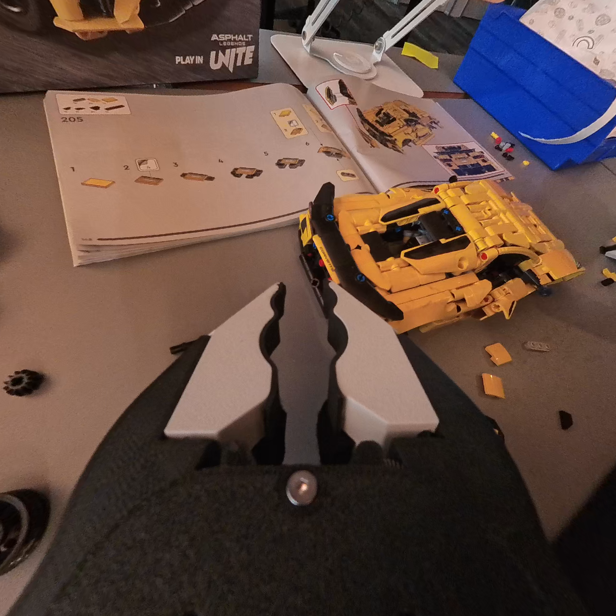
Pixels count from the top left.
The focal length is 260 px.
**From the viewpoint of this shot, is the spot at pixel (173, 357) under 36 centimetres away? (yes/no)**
yes

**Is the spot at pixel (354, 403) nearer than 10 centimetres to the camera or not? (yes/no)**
yes

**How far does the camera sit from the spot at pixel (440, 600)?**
~4 centimetres

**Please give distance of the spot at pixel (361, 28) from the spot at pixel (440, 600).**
~353 centimetres

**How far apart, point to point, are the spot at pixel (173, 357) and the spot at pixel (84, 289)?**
~7 centimetres

